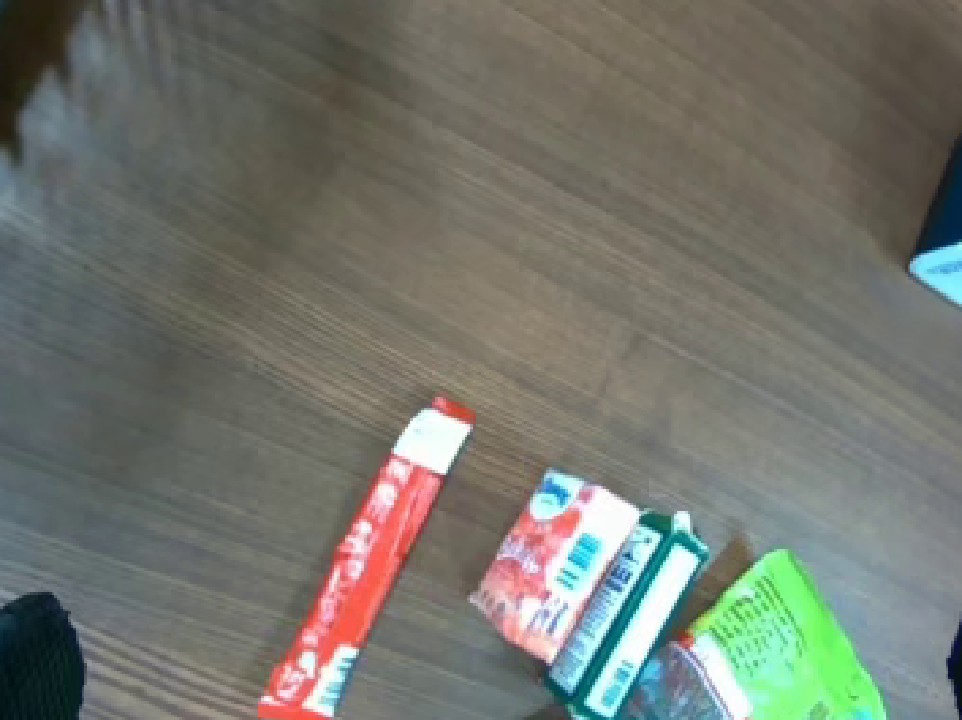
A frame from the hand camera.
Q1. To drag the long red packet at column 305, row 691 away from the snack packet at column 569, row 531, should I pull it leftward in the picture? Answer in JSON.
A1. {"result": "yes"}

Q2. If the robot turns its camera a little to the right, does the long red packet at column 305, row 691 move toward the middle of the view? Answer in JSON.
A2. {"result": "no"}

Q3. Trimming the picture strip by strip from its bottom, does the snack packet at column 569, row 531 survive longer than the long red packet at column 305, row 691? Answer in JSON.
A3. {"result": "yes"}

